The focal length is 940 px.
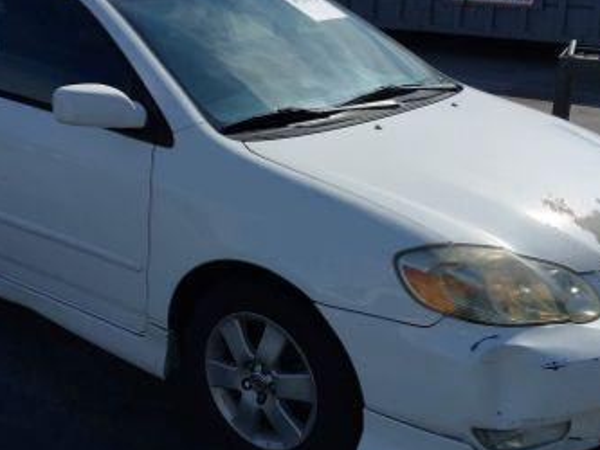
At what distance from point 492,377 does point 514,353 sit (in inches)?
3.4

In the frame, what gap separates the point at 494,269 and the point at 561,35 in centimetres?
1207

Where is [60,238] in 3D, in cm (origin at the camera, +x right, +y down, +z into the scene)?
(-90, 5, 349)

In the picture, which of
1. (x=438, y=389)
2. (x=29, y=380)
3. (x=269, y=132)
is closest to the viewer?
(x=438, y=389)

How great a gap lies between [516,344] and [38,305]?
1.97 metres

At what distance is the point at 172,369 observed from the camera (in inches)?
131

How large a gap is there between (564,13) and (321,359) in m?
12.1

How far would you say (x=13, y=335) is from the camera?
420 cm

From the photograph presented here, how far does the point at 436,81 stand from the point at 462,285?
1725 mm

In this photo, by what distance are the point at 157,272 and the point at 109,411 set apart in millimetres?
745

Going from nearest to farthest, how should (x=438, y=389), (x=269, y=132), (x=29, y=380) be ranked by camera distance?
(x=438, y=389) → (x=269, y=132) → (x=29, y=380)

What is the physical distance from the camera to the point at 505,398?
2.61 metres

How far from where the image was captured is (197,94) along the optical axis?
3255 millimetres

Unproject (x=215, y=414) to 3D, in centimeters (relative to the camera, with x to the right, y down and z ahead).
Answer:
(-29, 66, 323)

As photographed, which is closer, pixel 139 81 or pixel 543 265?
pixel 543 265

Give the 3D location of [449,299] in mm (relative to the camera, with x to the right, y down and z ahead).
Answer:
(415, 208, 2637)

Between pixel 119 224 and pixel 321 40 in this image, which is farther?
pixel 321 40

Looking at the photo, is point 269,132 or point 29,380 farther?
point 29,380

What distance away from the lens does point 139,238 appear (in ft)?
10.6

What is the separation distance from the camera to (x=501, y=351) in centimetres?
259

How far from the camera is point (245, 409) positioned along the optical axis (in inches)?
125

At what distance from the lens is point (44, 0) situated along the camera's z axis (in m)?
3.69

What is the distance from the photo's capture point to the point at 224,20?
370 centimetres
